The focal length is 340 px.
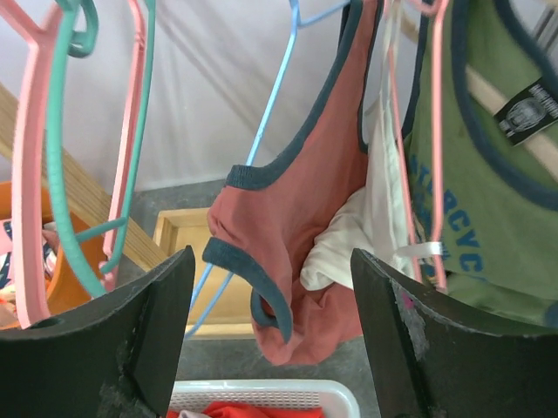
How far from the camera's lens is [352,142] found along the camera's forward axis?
1.610 ft

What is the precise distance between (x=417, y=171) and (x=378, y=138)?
0.228 ft

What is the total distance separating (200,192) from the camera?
75.2cm

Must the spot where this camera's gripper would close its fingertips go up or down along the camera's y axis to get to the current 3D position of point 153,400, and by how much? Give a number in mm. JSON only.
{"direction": "down", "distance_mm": 35}

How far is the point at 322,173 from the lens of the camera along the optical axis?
40.5 centimetres

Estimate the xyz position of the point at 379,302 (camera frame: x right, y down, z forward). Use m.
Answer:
(0.033, 0.030, 0.109)

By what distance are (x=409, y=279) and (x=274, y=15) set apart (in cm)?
48.3

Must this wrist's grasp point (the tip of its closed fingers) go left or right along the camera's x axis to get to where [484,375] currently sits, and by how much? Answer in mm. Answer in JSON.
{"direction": "right", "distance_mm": 36}

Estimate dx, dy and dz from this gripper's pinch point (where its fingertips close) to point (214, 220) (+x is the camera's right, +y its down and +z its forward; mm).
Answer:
(-39, -14, 71)

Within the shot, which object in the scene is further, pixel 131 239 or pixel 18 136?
pixel 131 239

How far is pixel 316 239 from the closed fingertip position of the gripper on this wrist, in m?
0.400

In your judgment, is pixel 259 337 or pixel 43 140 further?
pixel 259 337

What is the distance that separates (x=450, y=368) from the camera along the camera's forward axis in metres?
0.066

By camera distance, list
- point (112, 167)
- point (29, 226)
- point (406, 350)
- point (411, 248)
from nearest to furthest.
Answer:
point (406, 350)
point (29, 226)
point (411, 248)
point (112, 167)

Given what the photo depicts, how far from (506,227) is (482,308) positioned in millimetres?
165

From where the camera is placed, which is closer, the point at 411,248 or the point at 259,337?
the point at 411,248

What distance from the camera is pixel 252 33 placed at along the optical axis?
0.503 meters

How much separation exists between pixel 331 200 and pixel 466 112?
0.775ft

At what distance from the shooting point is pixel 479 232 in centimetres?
35.0

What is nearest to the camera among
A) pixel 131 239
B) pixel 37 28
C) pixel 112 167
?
pixel 37 28

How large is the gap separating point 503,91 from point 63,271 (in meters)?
0.598

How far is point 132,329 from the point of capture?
85 millimetres

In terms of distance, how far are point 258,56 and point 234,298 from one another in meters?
0.415

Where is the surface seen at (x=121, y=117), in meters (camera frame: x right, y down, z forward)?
(-0.283, -0.167, 0.615)

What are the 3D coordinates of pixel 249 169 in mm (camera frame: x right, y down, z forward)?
(-19, -27, 231)

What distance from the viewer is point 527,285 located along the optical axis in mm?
311

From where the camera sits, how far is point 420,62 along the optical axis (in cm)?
37.1
